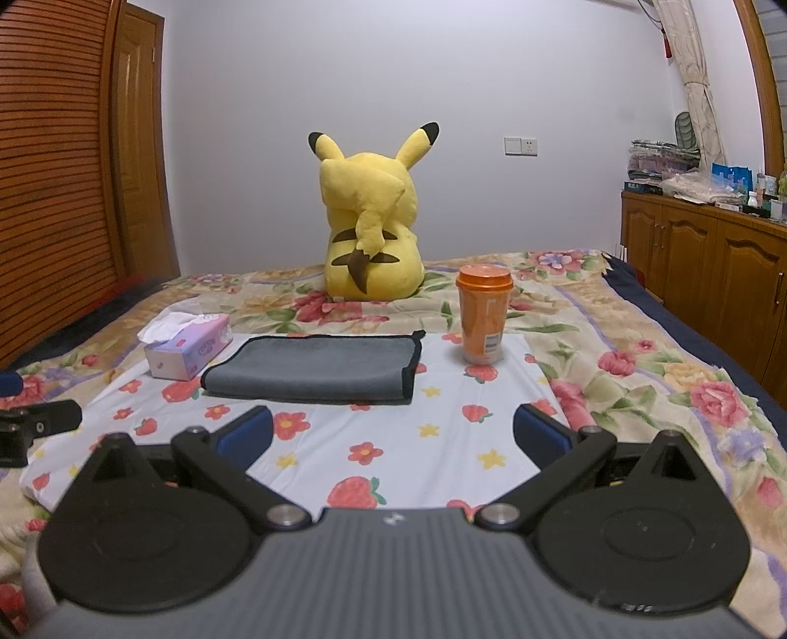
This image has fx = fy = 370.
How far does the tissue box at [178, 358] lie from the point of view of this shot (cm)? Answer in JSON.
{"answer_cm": 49}
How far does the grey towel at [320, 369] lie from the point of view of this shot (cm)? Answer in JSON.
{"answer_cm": 51}
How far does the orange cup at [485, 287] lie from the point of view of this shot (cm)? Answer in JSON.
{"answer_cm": 48}
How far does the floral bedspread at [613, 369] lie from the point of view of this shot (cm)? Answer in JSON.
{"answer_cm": 51}
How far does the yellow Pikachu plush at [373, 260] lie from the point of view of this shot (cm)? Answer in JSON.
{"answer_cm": 81}
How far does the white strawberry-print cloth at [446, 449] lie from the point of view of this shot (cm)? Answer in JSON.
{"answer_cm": 36}
